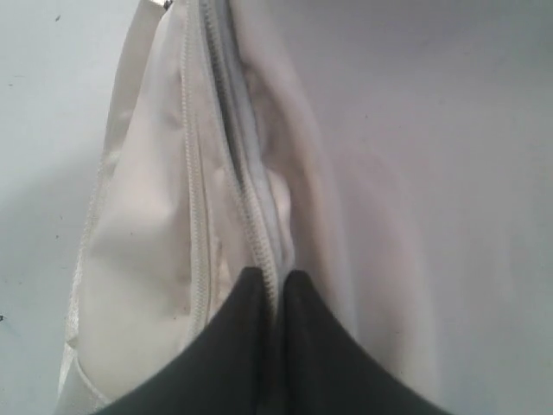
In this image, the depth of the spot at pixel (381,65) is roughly 249 mm.
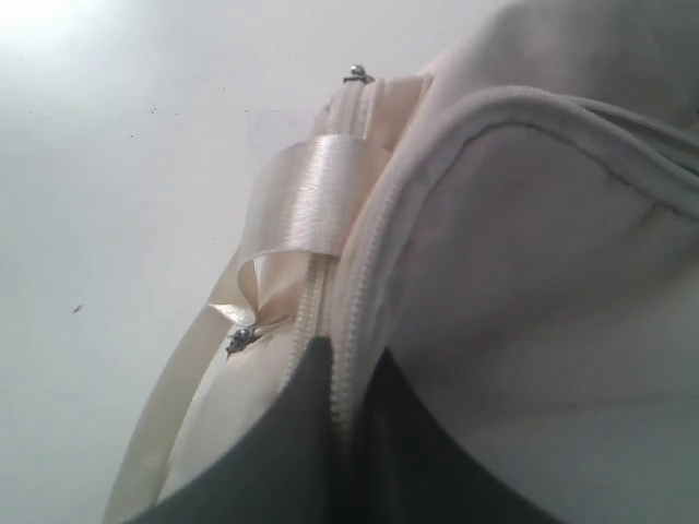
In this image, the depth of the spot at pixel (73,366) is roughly 235 mm.
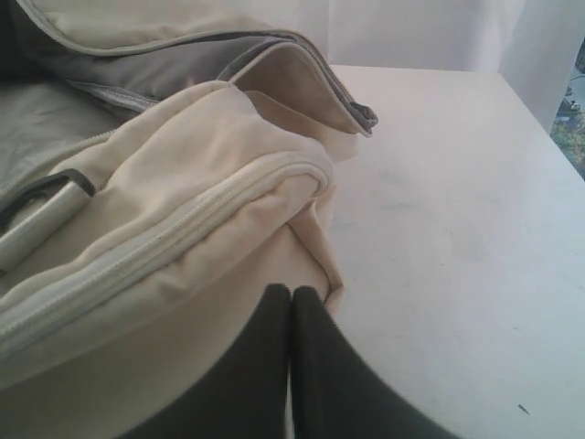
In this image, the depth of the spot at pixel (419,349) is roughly 290 mm.
